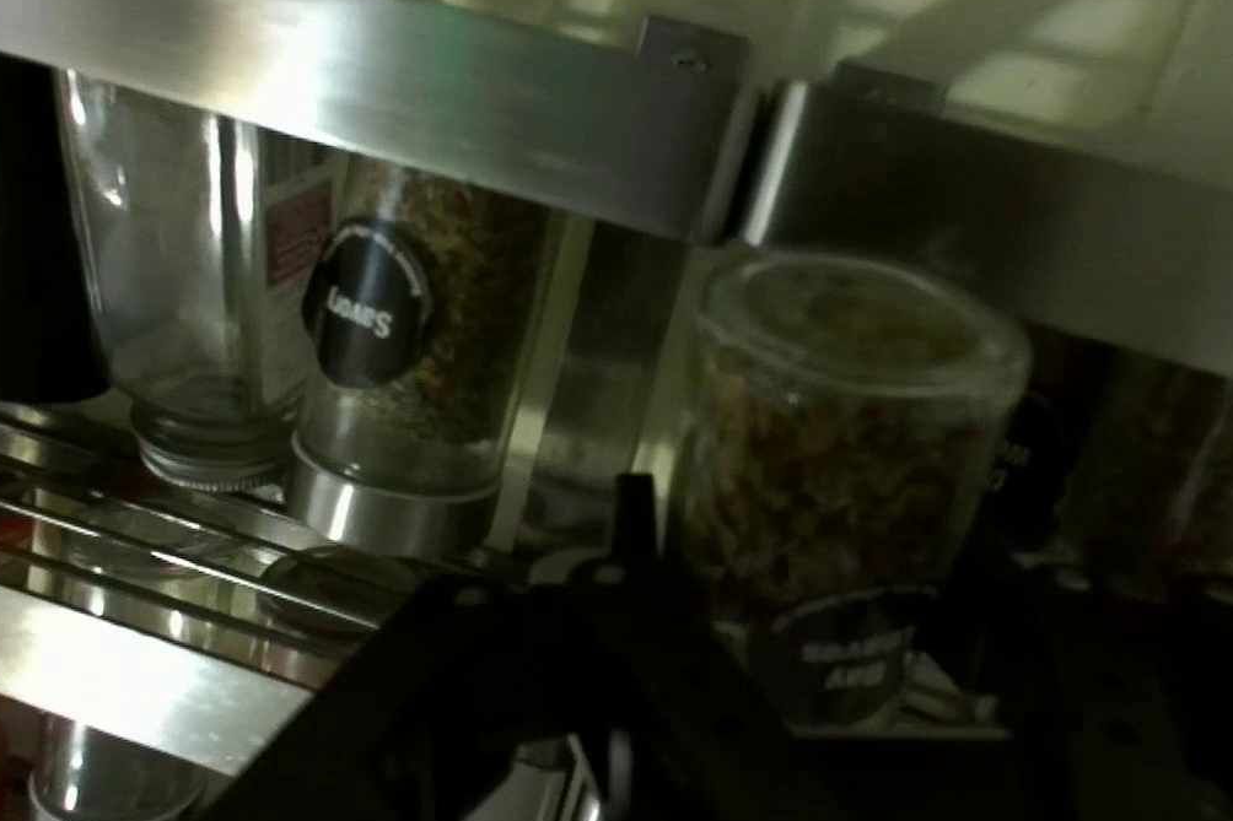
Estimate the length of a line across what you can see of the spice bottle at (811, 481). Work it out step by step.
Real size ≈ 4.2 cm
Edges: (688, 433), (962, 540)
Apparent size = √((962 − 688)² + (540 − 433)²) = 294 px
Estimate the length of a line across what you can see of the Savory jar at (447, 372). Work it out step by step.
Real size ≈ 3.9 cm
Edges: (316, 343), (519, 389)
Apparent size = √((519 − 316)² + (389 − 343)²) = 208 px
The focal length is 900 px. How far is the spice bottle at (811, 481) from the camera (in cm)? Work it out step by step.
Depth = focal length × real size ÷ apparent size = 900 × 4.2 ÷ 294 = 12.9 cm
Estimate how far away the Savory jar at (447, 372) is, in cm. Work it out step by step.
Depth = focal length × real size ÷ apparent size = 900 × 3.9 ÷ 208 = 16.9 cm
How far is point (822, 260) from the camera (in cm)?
13.4
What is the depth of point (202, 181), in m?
0.178
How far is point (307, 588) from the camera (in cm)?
22.1
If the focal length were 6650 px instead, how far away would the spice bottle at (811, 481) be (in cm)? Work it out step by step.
Depth = focal length × real size ÷ apparent size = 6650 × 4.2 ÷ 294 = 95.0 cm
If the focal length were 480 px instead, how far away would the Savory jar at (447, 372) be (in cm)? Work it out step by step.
Depth = focal length × real size ÷ apparent size = 480 × 3.9 ÷ 208 = 9.0 cm
